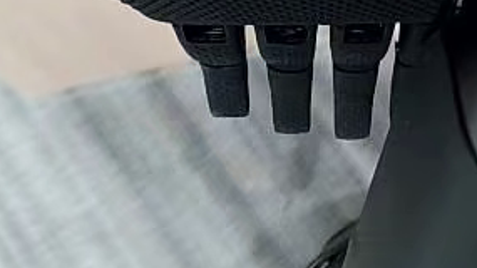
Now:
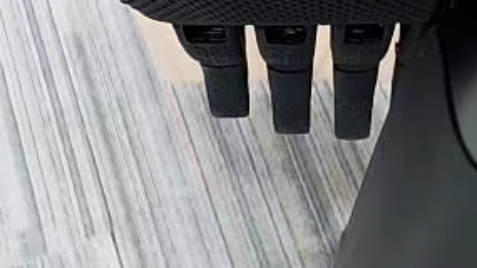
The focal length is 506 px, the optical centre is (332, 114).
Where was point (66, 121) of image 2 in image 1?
out of view
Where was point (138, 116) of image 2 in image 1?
[9, 139]
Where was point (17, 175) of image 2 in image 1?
out of view
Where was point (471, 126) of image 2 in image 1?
moved
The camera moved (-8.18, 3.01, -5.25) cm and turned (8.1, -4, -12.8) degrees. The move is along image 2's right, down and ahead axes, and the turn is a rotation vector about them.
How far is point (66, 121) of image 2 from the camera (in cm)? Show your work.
In image 1: out of view, so can't triangulate
Estimated depth: about 63.1 cm
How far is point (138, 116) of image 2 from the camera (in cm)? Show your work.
In image 1: (9, 139)
Lens distortion: small
Without the rotation = (9, 139) rotated by (-8.1, 4, 12.8) degrees = (49, 142)
Shift in x = 49 - 138 = -89 px
Pixels from centre = 49 - 332 = -283 px
Depth = (focal length * move right - pixels from centre * move ahead) / shift = (506 * (-8.18) - (-283) * (-5.25)) / (-89) = (-4139.08 - 1485.75) / (-89) = -5624.83 / (-89) = 63.2 cm
